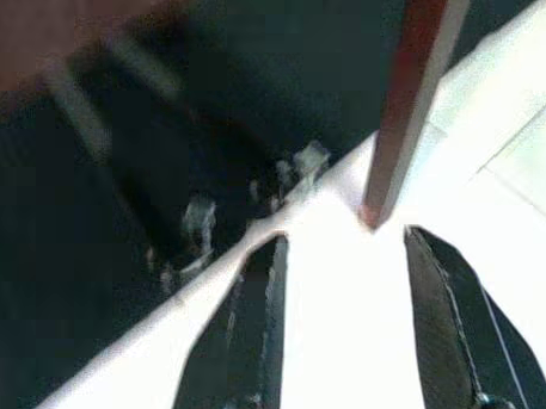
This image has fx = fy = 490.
Q: What's the distance from my viewpoint to pixel (191, 264)? Use a full sentence.
A: Seen from the camera, pixel (191, 264) lies at a depth of 786 millimetres.
Q: Pixel (262, 155): less than 300 millimetres from camera? Write 1 for yes and 0 for no.
A: 0
Q: Where along the depth axis is pixel (355, 220), counting from the camera? Use a full sentence.
A: Seen from the camera, pixel (355, 220) lies at a depth of 827 millimetres.
Q: Please give distance of pixel (191, 264) from pixel (540, 192). Use a full sentence.
A: The actual distance between pixel (191, 264) and pixel (540, 192) is close to 617 millimetres.
Q: what's the real distance pixel (262, 155) to pixel (314, 169)
Use a full sentence.
A: Pixel (262, 155) and pixel (314, 169) sit about 101 millimetres from each other.
Q: In this photo, does pixel (314, 169) lie less than 2000 millimetres from the point the shot was taken from? Write 1 for yes and 0 for no.
A: 1
Q: Determine whether pixel (468, 388) is positioned at a distance of less than 30 millimetres from the camera. Write 1 for yes and 0 for no.
A: 0
Q: Along the viewing direction, how far away is pixel (431, 28)? Use a full sentence.
A: The photo places pixel (431, 28) at a depth of 423 millimetres.
